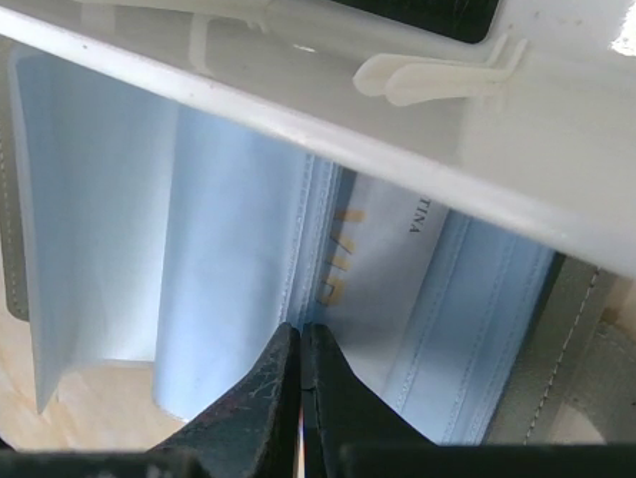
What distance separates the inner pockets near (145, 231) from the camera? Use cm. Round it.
16 centimeters
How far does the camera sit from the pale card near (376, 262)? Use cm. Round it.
13 centimeters
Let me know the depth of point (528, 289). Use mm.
123 millimeters
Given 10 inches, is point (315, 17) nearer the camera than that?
yes
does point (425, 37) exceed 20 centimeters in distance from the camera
no
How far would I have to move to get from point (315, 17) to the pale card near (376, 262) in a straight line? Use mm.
54 millimeters
